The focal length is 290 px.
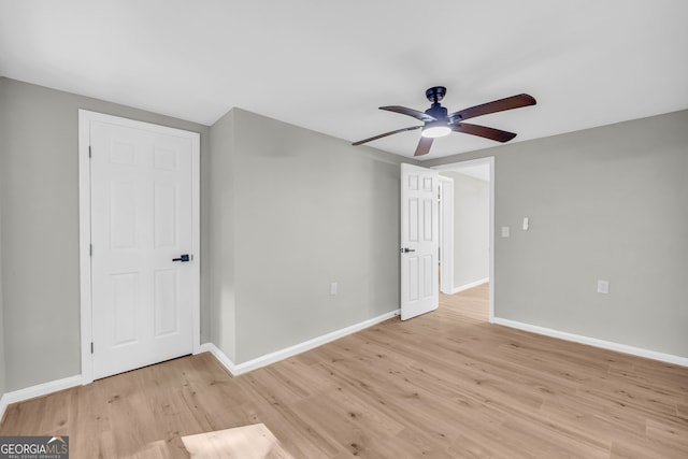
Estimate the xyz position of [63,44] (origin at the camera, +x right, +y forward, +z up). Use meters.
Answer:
(-1.59, 1.65, 1.05)

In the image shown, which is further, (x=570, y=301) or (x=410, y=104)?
(x=570, y=301)

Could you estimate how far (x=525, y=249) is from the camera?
3562mm

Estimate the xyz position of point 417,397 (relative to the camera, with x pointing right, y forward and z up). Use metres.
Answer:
(0.55, 2.18, -1.26)

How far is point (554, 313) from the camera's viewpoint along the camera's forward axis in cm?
335

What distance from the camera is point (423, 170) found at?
13.8 ft

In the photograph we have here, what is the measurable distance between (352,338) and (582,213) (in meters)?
2.89

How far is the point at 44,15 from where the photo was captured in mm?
1420

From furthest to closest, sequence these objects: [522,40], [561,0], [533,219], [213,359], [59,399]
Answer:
[533,219]
[213,359]
[59,399]
[522,40]
[561,0]

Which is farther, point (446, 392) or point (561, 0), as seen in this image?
point (446, 392)

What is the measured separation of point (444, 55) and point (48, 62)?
2.46 meters

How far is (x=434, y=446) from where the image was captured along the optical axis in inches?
66.6

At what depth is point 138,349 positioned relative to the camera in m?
2.56

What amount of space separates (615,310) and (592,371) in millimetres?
840

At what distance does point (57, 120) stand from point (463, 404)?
3662mm

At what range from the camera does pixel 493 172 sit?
3.80 metres

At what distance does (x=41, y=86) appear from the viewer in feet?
6.95

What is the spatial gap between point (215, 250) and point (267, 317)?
822mm

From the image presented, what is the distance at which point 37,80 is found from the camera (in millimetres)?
2033

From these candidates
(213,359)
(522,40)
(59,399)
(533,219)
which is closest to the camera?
(522,40)

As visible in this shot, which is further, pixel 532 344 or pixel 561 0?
pixel 532 344

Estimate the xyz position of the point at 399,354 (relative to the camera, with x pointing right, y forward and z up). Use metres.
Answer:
(0.56, 2.92, -1.25)

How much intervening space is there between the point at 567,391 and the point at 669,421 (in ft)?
1.74
